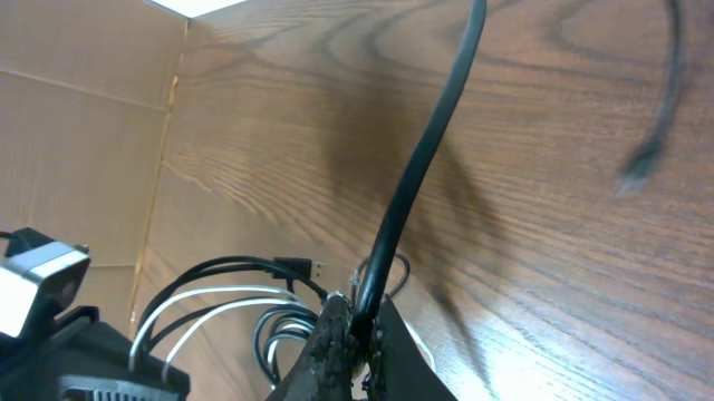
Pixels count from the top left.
closer to camera: the surface at (694, 238) or the surface at (222, 316)? The surface at (694, 238)
How much distance separates the camera from the surface at (41, 39) in centimetres? No need to be exact. Approximately 67 cm
Which sits further from the lens, the surface at (182, 233) or the surface at (494, 162)? The surface at (182, 233)
